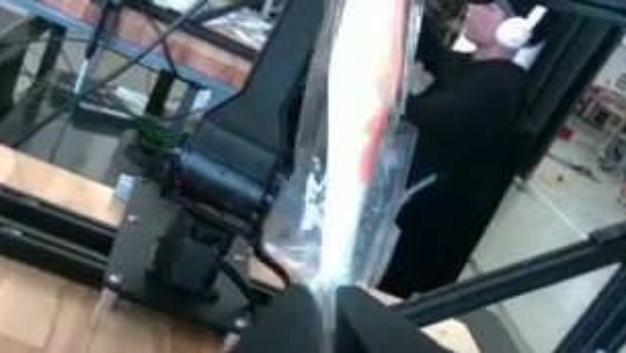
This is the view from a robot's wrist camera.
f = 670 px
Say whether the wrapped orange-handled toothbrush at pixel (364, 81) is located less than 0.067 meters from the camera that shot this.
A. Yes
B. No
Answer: B.
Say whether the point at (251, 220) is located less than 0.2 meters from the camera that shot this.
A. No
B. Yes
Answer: A.
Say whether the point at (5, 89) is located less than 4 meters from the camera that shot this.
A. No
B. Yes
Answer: B.
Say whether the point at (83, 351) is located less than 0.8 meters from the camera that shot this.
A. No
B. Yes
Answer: B.
